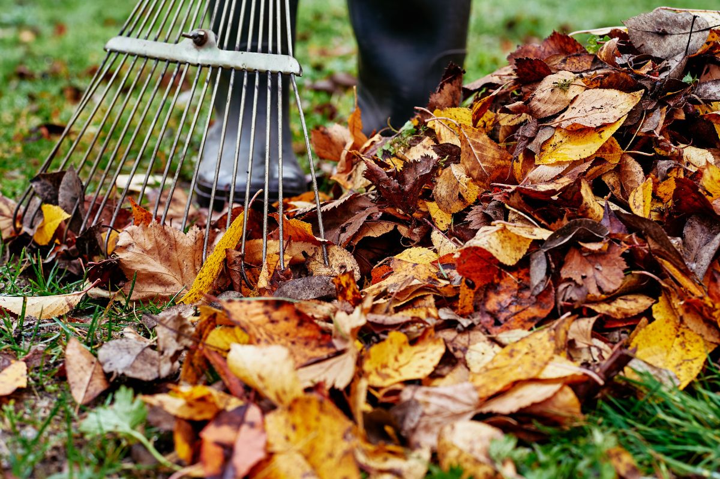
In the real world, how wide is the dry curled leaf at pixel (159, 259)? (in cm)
7.9 centimetres.

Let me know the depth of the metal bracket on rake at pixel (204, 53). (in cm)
96.9 centimetres.

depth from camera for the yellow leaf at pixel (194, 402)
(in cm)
68.4 centimetres.

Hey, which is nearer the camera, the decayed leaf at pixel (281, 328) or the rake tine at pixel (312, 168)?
The decayed leaf.

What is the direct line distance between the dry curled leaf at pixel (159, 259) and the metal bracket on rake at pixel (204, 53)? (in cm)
22.5 centimetres.

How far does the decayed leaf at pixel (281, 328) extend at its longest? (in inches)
3.8 inches.

